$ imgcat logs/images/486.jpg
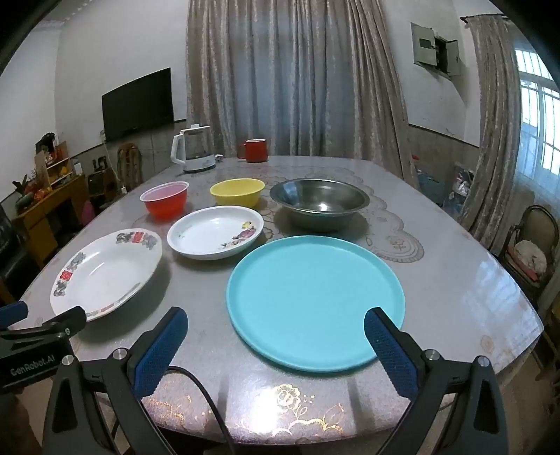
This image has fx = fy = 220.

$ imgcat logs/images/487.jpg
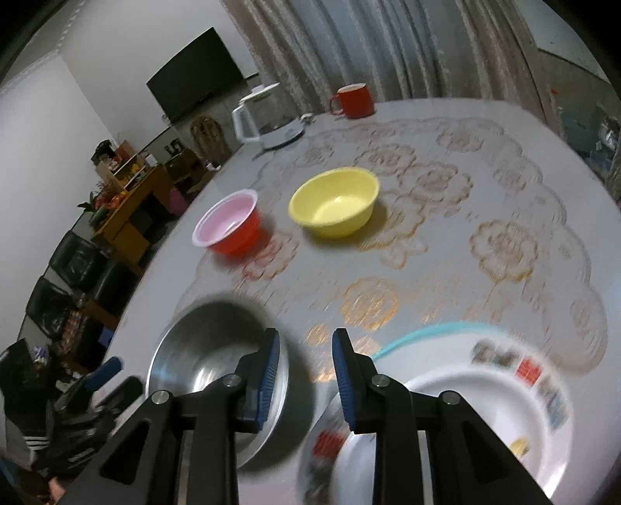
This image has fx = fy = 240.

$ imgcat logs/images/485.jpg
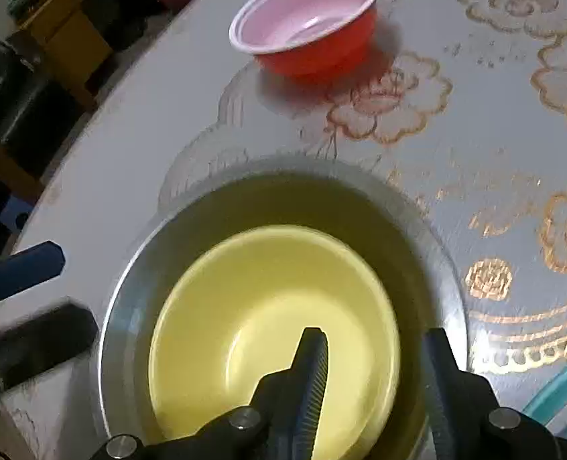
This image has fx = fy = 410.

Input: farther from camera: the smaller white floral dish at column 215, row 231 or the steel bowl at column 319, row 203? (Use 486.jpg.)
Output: the steel bowl
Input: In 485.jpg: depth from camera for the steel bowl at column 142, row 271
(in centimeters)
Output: ~20.7 centimeters
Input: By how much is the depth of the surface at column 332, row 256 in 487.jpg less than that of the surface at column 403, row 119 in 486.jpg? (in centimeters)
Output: 109.9 centimeters
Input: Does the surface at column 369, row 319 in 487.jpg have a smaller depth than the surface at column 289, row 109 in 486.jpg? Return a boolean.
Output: true
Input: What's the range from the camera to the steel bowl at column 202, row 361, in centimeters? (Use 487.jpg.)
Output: ~24.6 centimeters
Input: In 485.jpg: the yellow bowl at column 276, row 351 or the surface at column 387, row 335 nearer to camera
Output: the surface at column 387, row 335
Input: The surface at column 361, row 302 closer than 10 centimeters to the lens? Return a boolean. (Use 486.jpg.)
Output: false
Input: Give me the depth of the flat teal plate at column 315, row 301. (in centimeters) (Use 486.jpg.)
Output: ~22.9 centimeters
